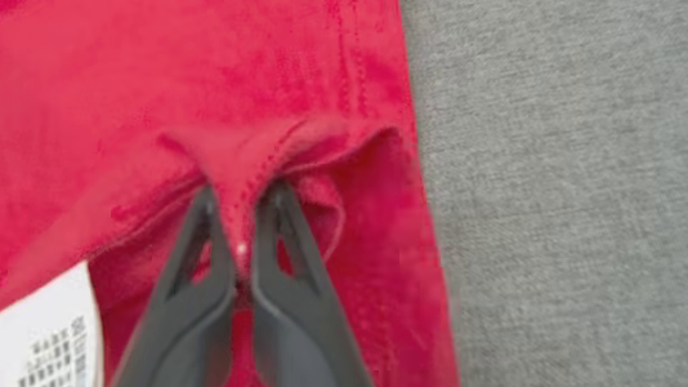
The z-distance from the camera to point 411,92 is 0.16 m.
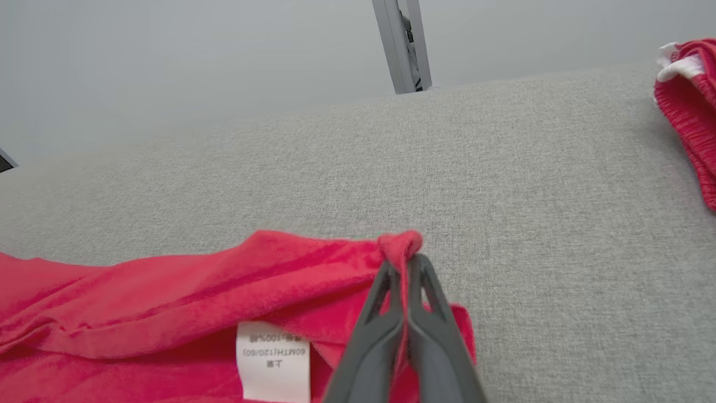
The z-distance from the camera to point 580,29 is 0.47 m.
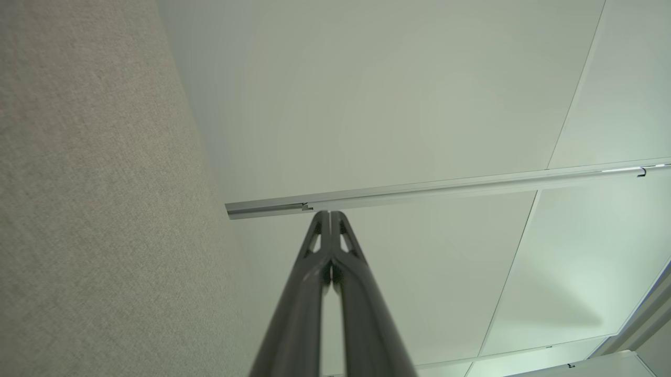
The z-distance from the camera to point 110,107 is 0.20 m.
